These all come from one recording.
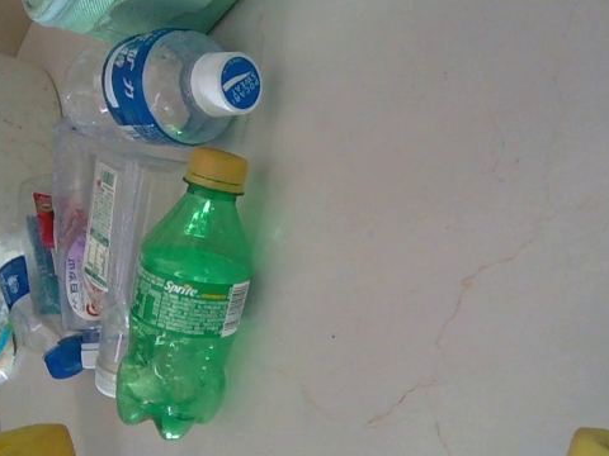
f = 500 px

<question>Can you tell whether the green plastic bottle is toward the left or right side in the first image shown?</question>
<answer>left</answer>
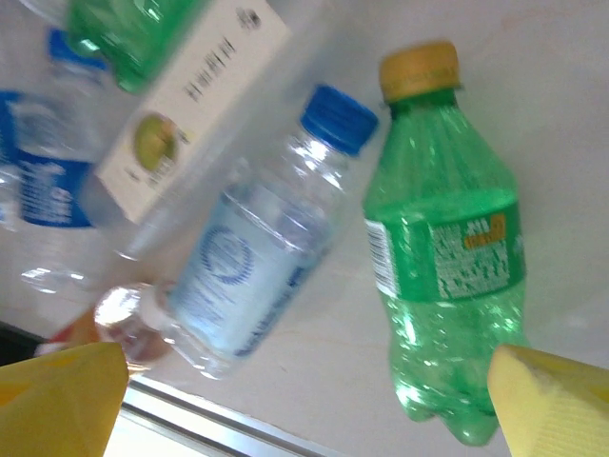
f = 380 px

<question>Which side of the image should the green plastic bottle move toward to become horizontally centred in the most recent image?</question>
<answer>right</answer>
